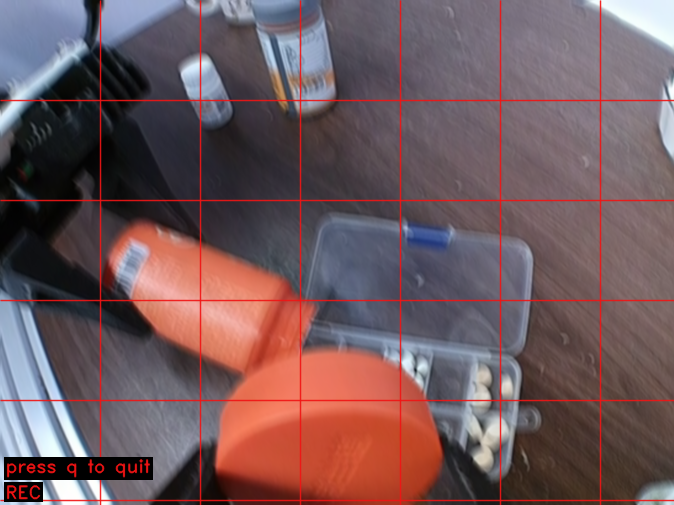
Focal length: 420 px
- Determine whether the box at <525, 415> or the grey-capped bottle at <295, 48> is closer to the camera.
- the box
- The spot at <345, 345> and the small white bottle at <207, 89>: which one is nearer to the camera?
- the spot at <345, 345>
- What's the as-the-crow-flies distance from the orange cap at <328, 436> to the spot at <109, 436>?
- approx. 22.6 cm
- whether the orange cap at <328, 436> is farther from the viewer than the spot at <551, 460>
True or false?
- false
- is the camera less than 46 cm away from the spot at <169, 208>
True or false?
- true
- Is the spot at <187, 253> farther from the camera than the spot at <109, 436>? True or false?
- false
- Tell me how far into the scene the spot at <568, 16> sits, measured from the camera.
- approx. 40.0 cm
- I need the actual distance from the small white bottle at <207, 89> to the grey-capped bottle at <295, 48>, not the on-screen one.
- approx. 9.1 cm
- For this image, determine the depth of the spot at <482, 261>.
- approx. 25.7 cm
